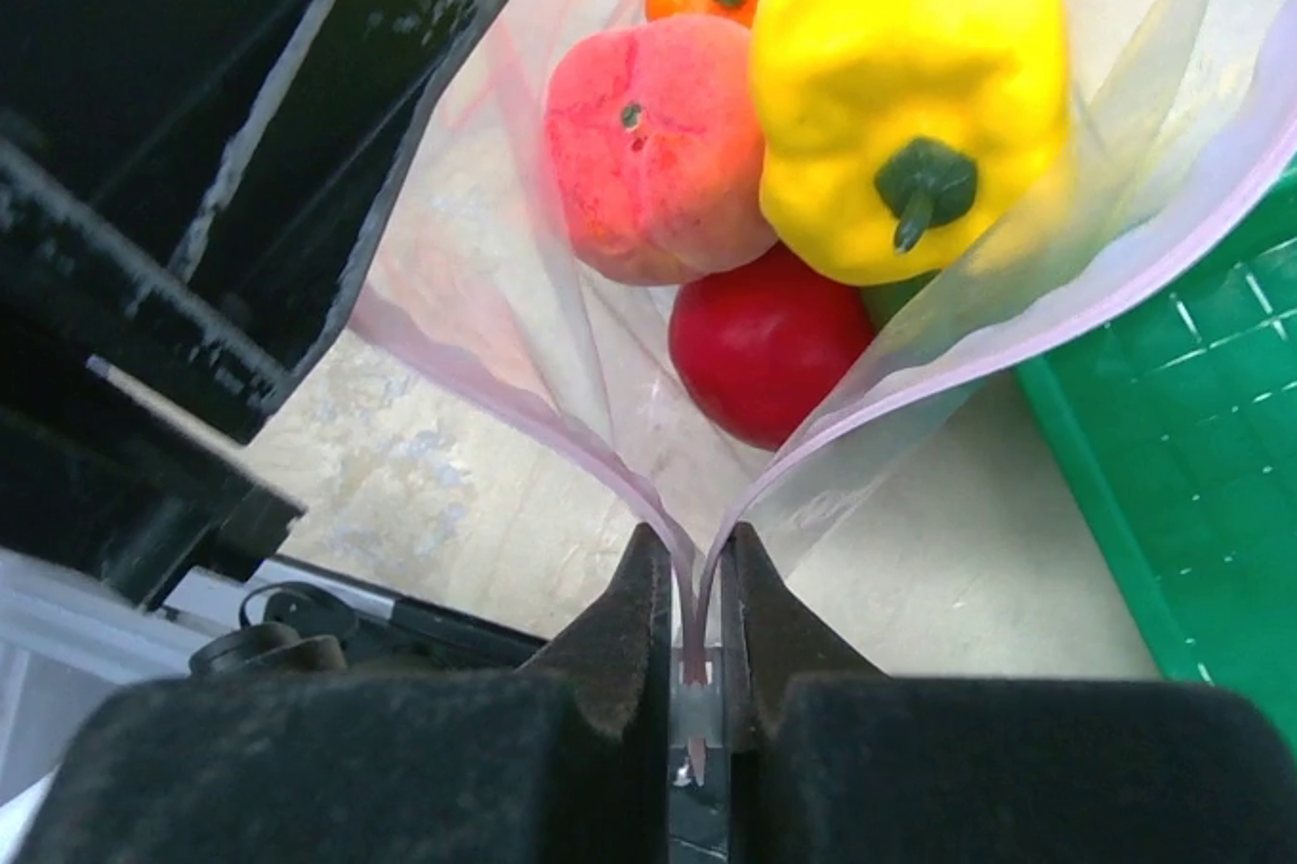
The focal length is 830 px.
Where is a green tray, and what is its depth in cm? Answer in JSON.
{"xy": [1271, 416], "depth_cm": 31.7}
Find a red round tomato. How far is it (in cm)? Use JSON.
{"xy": [771, 334], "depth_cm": 25.7}
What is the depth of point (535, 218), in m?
0.409
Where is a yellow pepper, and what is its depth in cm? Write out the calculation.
Position in the image: (906, 35)
Opposite edges: (758, 117), (1067, 117)
Size in pixels = 1067 - 758 = 309 px
Real size ~ 6.1 cm
Depth = focal length * real size / size in pixels = 830 * 6.1 / 309 = 16.4 cm
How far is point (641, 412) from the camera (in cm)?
37.7
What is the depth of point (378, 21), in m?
0.110
